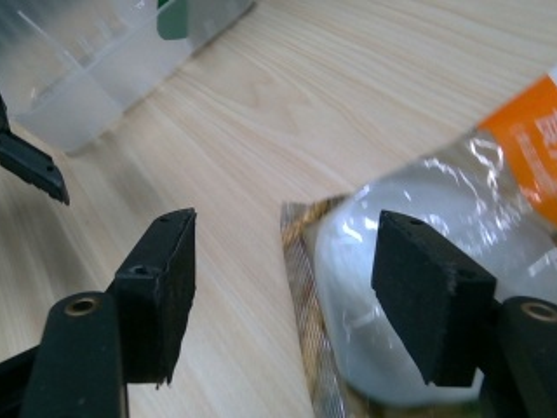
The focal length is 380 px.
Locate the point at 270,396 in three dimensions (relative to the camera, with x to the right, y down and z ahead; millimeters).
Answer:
(-4, 81, 163)

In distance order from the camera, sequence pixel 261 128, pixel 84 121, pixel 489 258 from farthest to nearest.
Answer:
pixel 84 121, pixel 261 128, pixel 489 258

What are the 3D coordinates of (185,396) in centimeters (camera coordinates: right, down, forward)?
(-4.3, 8.7, 17.2)

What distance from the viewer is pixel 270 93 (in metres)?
0.266

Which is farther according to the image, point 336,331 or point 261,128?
point 261,128

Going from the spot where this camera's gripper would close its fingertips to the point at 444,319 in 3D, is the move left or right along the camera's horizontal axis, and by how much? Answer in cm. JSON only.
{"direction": "right", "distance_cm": 3.1}

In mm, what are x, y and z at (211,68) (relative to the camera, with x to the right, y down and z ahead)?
(-54, -113, 300)

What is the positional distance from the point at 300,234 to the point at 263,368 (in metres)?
0.067

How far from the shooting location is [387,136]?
0.219m

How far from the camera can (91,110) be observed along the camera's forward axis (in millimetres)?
272

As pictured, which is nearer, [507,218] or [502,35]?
[507,218]

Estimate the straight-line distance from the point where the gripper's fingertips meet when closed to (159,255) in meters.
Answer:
0.045

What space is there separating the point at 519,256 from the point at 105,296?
127 millimetres

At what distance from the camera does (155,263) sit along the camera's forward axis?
7.1cm

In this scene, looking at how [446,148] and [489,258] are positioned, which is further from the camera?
[446,148]

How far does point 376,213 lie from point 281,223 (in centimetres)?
6.8

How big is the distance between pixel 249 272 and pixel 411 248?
12.4cm

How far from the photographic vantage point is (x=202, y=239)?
0.708 ft

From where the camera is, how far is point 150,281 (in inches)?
2.60

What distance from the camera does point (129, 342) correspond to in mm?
68

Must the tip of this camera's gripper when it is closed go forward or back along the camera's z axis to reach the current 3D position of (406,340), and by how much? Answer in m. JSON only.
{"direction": "back", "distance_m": 0.027}

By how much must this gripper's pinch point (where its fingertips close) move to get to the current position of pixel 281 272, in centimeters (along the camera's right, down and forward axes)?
(0.1, 2.6, 8.0)

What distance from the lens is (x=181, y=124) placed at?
0.274 metres

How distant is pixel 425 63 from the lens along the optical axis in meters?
0.241

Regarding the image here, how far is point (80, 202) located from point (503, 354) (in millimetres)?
266

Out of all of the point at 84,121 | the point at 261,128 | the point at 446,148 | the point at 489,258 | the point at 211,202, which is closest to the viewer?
the point at 489,258

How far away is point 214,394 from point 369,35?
0.807 feet
